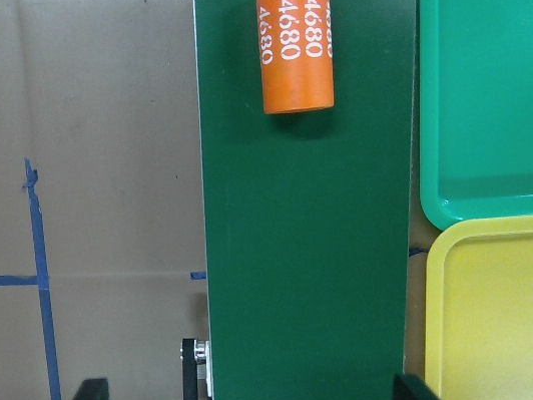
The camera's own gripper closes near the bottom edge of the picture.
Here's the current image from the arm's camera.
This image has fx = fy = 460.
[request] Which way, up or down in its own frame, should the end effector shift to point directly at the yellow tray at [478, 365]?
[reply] For pointing at the yellow tray at [478, 365], the required vertical shift in the end effector's frame is down.
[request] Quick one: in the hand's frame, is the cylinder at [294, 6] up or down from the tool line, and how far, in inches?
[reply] The up/down offset of the cylinder at [294, 6] from the tool axis, in the end effector's frame, is 7 inches up.
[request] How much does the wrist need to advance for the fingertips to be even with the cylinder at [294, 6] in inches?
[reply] Still 5 inches.
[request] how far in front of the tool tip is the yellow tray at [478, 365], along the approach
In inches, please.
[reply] Around 10 inches forward.
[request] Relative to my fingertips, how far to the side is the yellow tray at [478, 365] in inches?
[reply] Roughly 9 inches right for the yellow tray at [478, 365].
